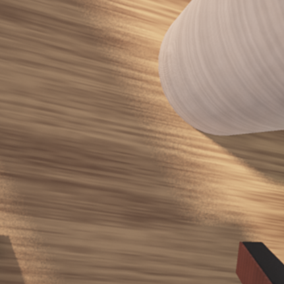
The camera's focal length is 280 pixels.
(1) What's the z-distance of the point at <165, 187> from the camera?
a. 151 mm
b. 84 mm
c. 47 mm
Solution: a
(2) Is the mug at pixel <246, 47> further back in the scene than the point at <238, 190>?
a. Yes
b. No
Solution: b
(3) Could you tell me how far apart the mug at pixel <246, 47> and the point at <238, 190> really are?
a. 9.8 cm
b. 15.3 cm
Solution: a
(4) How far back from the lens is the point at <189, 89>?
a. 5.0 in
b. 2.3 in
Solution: a
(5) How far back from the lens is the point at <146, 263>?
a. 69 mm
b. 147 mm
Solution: b
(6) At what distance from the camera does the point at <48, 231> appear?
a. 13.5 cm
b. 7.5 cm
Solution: a
